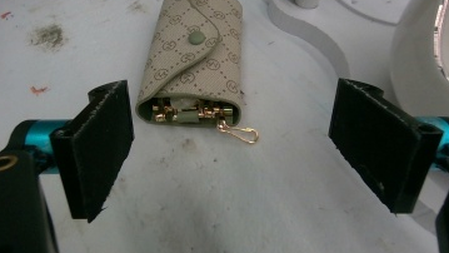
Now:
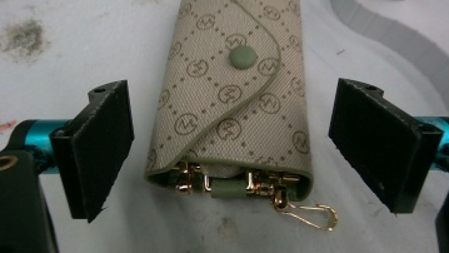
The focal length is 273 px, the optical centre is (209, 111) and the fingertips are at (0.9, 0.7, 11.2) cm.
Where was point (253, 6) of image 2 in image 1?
[207, 11]
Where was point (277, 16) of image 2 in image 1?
[222, 17]
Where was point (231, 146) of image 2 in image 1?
[188, 86]
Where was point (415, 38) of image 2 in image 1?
[317, 32]
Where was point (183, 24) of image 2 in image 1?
[161, 22]
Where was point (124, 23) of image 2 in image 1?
[121, 26]
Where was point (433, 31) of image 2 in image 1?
[328, 28]
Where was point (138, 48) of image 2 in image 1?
[131, 41]
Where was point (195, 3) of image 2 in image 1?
[169, 9]
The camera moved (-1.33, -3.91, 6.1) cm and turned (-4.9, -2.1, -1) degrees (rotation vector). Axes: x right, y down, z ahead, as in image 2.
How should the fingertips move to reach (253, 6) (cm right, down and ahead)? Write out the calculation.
In image 1: (207, 11)
Lens distortion: small
With the camera's turn undone = (207, 11) rotated by (4.9, 2.1, 1) degrees = (219, -16)
Parallax in x = 219 − 253 = -34 px
Pixels from centre = 219 − 209 = 10 px
Depth = (focal length × move right − pixels from centre × move ahead) / parallax = (273 × (-1.33) − 10 × 6.1) / (-34) = (-363.09 − 61) / (-34) = -424.09 / (-34) = 12.5 cm
Right of the camera = (x − centre x) × depth / focal length = (253 − 209) × 12.5 / 273 = 2.0 cm
Down from the camera = (y − centre y) × depth / focal length = (6 − 111) × 12.5 / 273 = -4.8 cm
From the fingertips = (right, down, depth) − fingertips = (2.0, -4.8, 12.5) − (0.9, 0.7, 11.2) = (1.1, -5.5, 1.3) cm
Between the fingers? no
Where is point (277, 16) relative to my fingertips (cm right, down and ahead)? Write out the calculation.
In image 1: (222, 17)
Lens distortion: small
With the camera's turn undone = (222, 17) rotated by (4.9, 2.1, 1) degrees = (235, -10)
Parallax in x = 235 − 277 = -42 px
Pixels from centre = 235 − 209 = 26 px
Depth = (focal length × move right − pixels from centre × move ahead) / parallax = (273 × (-1.33) − 26 × 6.1) / (-42) = (-363.09 − 158.6) / (-42) = -521.69 / (-42) = 12.4 cm
Right of the camera = (x − centre x) × depth / focal length = (277 − 209) × 12.4 / 273 = 3.1 cm
Down from the camera = (y − centre y) × depth / focal length = (16 − 111) × 12.4 / 273 = -4.3 cm
From the fingertips = (right, down, depth) − fingertips = (3.1, -4.3, 12.4) − (0.9, 0.7, 11.2) = (2.2, -5.0, 1.2) cm
Between the fingers? no
